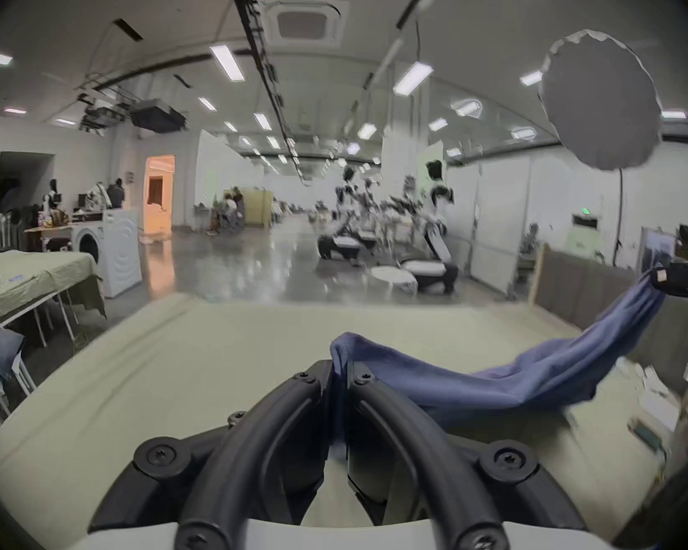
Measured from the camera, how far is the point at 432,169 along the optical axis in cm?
244.3

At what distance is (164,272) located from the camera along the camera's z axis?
259.5 centimetres

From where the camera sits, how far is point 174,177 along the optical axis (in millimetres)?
5449

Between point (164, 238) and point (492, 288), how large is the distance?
7.068 metres

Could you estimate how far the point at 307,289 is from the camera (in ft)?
8.577

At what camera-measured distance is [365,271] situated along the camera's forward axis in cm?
350.9

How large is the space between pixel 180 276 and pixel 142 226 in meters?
5.071

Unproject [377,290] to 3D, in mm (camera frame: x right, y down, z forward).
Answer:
(231, 105, 1613)

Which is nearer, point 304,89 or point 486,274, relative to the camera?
point 486,274

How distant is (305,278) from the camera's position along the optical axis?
299.8cm

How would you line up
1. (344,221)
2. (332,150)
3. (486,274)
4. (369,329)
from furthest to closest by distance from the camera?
(332,150) → (344,221) → (486,274) → (369,329)

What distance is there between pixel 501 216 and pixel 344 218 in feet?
8.032

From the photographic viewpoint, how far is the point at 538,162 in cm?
546.8

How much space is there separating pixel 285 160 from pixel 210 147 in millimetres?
2668

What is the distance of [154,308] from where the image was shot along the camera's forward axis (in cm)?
76.1

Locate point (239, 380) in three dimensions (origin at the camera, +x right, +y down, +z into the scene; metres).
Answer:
(-0.253, 0.260, 0.508)

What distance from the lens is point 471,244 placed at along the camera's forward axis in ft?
10.946

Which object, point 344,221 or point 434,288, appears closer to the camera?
point 434,288

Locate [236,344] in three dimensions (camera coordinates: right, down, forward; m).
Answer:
(-0.326, 0.215, 0.660)

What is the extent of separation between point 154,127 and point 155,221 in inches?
111.85

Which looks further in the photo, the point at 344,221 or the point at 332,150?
the point at 332,150

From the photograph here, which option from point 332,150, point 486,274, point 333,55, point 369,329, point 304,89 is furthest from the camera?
point 332,150

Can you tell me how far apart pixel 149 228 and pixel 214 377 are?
763.9cm
